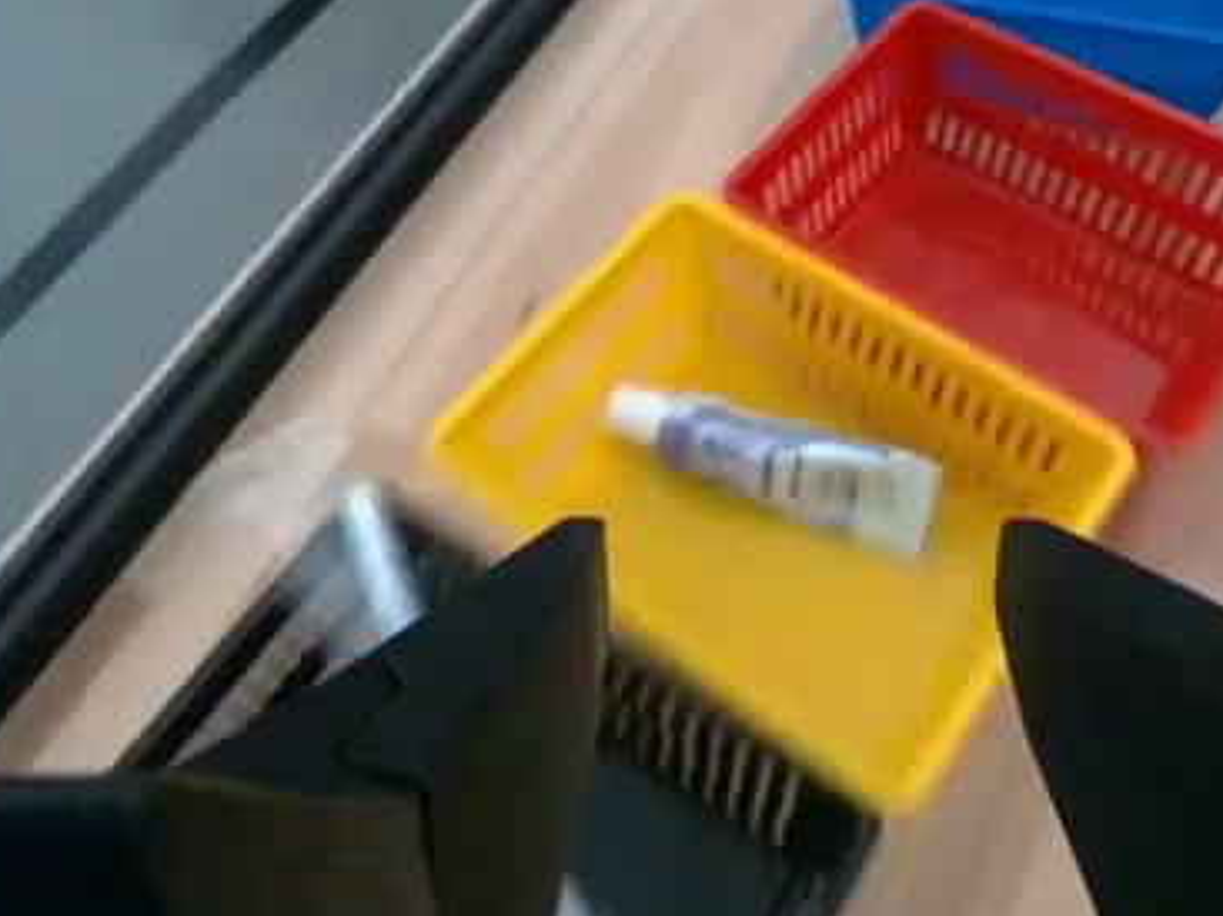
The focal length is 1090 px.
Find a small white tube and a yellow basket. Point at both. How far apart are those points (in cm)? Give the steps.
Small white tube: pixel (847, 483), depth ≈ 30.6 cm
Yellow basket: pixel (830, 633), depth ≈ 30.6 cm
Offset across the image ≈ 4.3 cm
Depth offset = 30.6 − 30.6 = 0.0 cm
Straight-line distance = √(offset across the image² + depth offset²) = √(4.3² + 0.0²) = 4.3 cm
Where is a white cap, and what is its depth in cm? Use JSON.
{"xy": [639, 409], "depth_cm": 32.9}
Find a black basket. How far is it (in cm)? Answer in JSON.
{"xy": [720, 850], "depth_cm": 27.4}
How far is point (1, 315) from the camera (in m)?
1.439
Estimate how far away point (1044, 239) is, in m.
0.379
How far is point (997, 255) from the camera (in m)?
0.376
